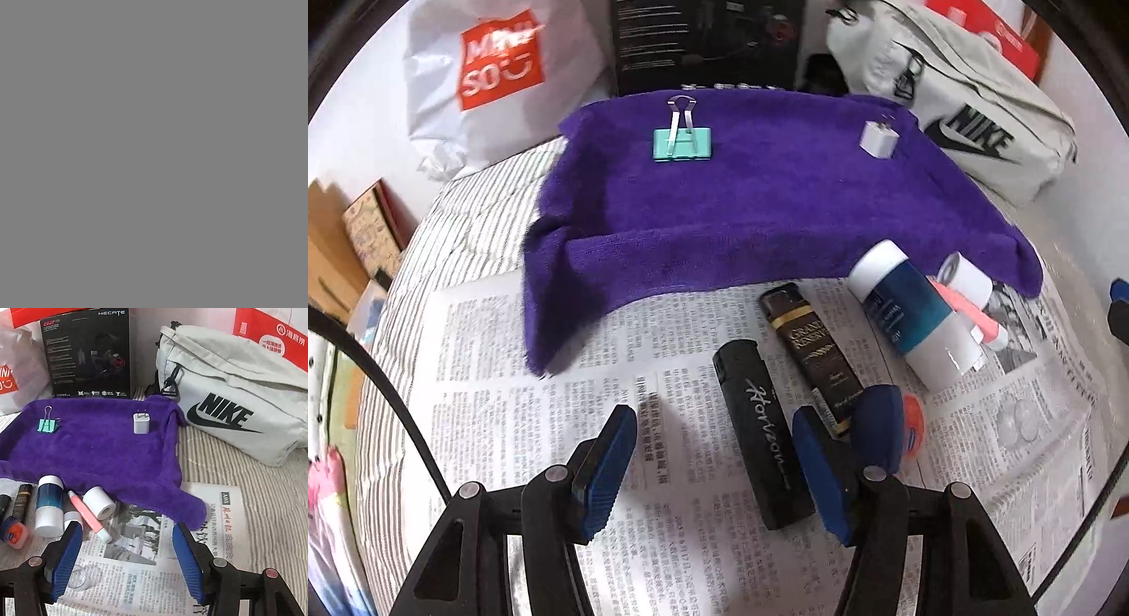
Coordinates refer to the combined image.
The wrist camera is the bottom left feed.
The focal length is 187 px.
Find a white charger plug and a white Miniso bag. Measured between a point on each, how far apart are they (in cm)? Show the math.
White charger plug: pixel (141, 422), depth ≈ 31.4 cm
White Miniso bag: pixel (8, 371), depth ≈ 31.5 cm
Difference in the image plane ≈ 33.5 cm
Depth difference = 31.5 − 31.4 = 0.1 cm
Straight-line distance = √(difference in the image plane² + depth difference²) = √(33.5² + 0.1²) = 33.5 cm
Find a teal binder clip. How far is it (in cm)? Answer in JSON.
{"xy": [47, 425], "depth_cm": 34.4}
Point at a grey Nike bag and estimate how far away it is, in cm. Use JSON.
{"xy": [239, 401], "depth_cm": 24.3}
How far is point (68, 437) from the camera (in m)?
0.334
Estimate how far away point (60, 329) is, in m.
0.301
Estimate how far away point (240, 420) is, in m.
0.258
